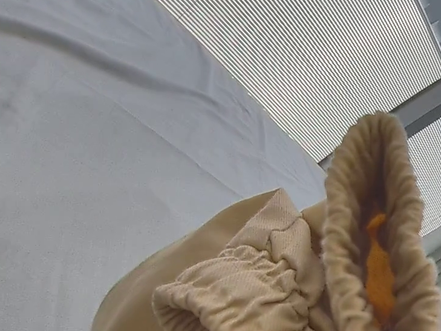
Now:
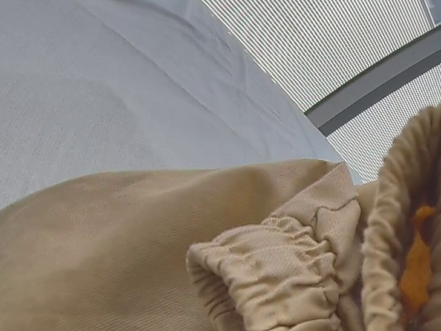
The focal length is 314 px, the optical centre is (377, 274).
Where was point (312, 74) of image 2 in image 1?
[327, 125]
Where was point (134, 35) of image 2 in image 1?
[166, 127]
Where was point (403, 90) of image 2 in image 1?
[414, 137]
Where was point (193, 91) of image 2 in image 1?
[222, 174]
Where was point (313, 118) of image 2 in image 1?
[329, 166]
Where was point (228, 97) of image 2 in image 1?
[251, 171]
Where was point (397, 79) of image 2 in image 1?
[407, 128]
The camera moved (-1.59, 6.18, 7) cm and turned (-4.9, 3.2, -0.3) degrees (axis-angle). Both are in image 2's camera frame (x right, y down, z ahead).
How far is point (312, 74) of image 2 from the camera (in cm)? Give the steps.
Match in image 1: (327, 125)
Lens distortion: too large to triangulate
Estimated depth ~ 114.7 cm
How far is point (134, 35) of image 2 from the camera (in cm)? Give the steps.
Match in image 1: (166, 127)
Lens distortion: too large to triangulate
Estimated depth ~ 29.1 cm
